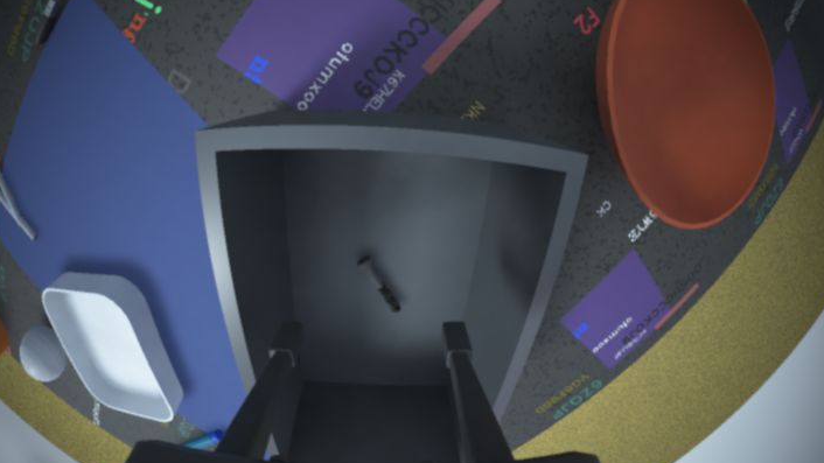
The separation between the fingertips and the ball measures 0.332 meters.
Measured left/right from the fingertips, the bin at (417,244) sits 0.022 meters right.
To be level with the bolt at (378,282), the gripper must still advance 0.063 meters.
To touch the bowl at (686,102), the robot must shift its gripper 0.200 meters right, 0.117 meters up and 0.068 meters forward.
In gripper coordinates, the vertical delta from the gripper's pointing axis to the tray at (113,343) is 0.079 meters down.
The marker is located 0.282 meters from the end effector's fingertips.
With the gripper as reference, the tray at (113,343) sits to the left.
